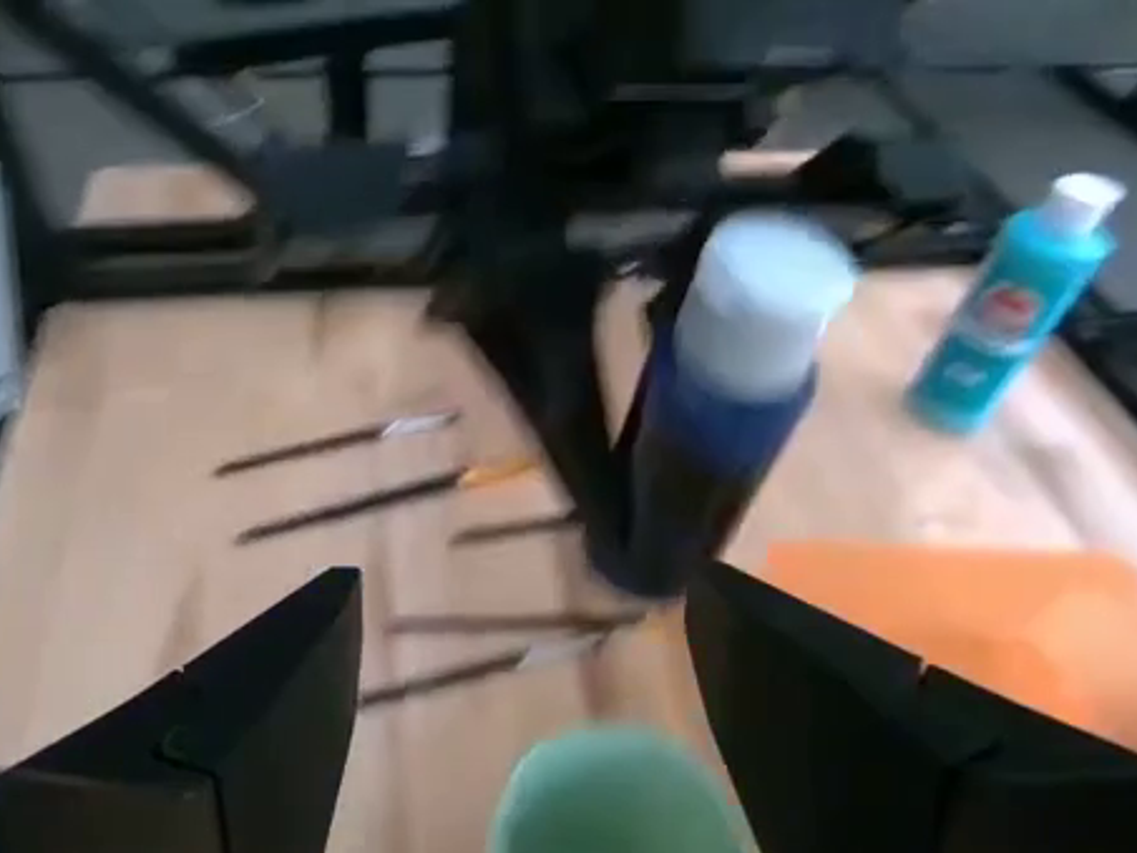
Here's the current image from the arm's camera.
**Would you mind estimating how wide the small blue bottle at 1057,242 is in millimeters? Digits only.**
51

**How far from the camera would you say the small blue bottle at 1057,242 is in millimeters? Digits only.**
431

